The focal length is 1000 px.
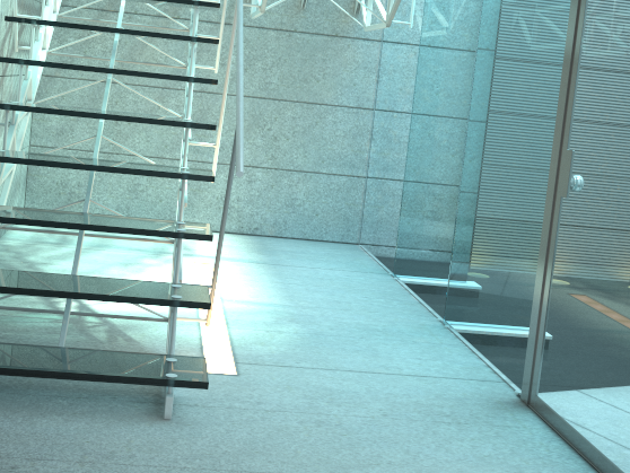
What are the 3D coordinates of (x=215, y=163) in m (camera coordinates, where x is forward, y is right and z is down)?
(3.74, -0.38, -0.28)

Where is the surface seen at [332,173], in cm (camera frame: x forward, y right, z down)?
(590, 10, -37)

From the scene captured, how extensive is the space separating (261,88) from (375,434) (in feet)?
11.0

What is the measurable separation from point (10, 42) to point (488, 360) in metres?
2.64

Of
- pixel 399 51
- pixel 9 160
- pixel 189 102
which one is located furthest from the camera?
pixel 399 51

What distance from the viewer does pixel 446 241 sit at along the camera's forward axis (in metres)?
4.20

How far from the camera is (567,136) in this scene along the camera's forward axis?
9.92 ft

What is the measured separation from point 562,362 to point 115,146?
3428mm

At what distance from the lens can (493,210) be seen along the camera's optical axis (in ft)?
12.0

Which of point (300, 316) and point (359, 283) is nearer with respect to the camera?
point (300, 316)

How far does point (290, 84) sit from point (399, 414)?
3.19 metres

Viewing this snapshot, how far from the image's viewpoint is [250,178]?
19.1 feet

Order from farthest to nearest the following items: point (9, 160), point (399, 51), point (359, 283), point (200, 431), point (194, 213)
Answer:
point (194, 213), point (399, 51), point (359, 283), point (9, 160), point (200, 431)

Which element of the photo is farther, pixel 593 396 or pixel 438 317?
pixel 438 317

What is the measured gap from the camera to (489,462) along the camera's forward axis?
8.70 feet

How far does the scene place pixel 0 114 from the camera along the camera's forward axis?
453 cm

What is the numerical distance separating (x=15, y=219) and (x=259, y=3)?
2.26 meters

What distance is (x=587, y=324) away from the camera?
280cm

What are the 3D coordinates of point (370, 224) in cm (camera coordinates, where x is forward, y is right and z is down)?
(569, 32, -7)

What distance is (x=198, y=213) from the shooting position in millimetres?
5826

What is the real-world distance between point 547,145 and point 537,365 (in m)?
0.69

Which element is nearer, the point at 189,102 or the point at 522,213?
the point at 522,213

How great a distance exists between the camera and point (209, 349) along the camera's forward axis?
339cm
